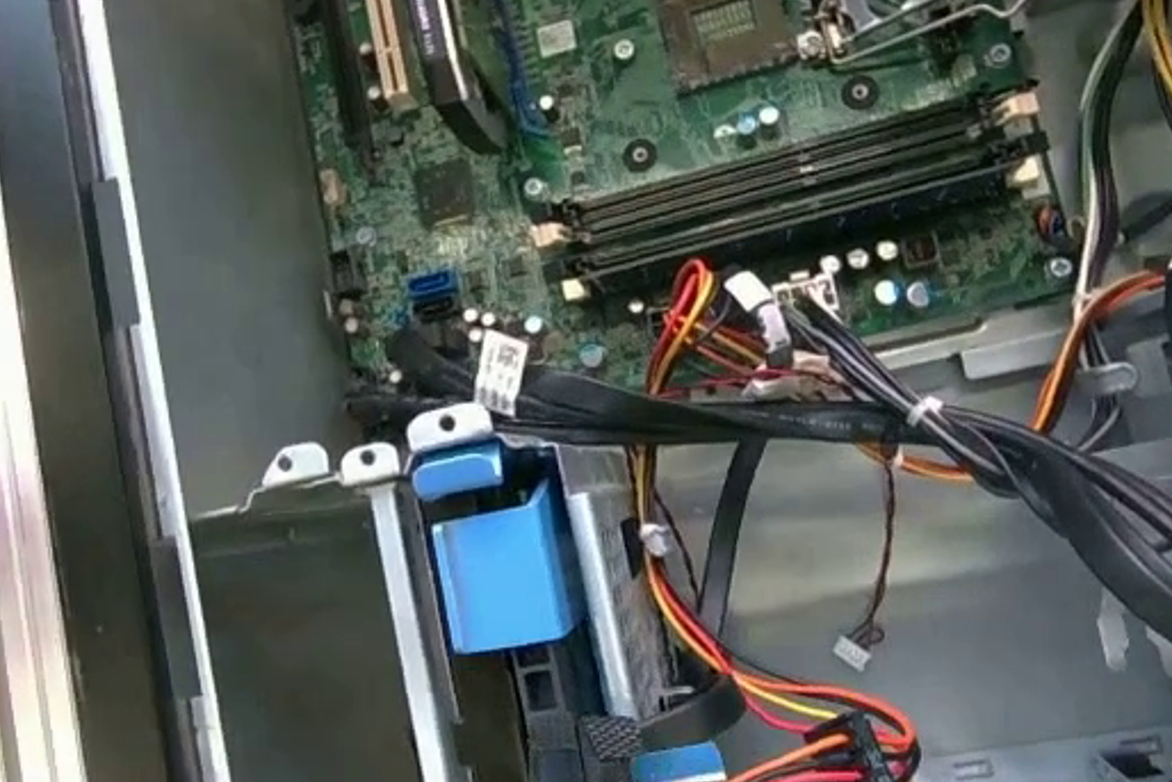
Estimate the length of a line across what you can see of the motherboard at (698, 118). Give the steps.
True size ≈ 25.1 cm
Opposite edges: (311, 118), (1036, 118)
Size in the image = 1036 - 311 = 725 px
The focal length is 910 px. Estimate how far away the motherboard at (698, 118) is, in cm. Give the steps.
Distance = focal length · true size / size in the image = 910 · 25.1 / 725 = 31.5 cm
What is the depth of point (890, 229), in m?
0.289
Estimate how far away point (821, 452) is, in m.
0.313
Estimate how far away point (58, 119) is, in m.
0.187
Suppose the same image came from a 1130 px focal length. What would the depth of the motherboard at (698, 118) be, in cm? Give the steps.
Distance = focal length · true size / size in the image = 1130 · 25.1 / 725 = 39.1 cm
